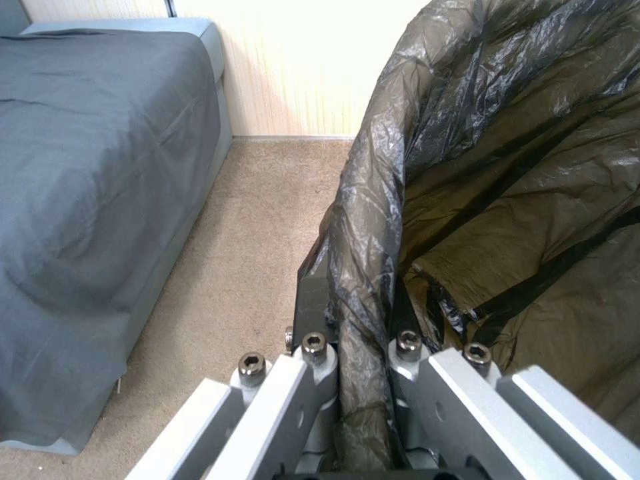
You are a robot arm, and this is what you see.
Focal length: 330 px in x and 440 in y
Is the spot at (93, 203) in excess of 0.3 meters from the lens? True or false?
true
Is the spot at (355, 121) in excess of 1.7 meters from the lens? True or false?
false
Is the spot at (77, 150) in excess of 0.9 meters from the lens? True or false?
false
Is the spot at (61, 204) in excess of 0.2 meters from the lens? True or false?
true
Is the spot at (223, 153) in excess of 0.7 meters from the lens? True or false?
true
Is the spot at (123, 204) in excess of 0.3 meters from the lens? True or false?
true
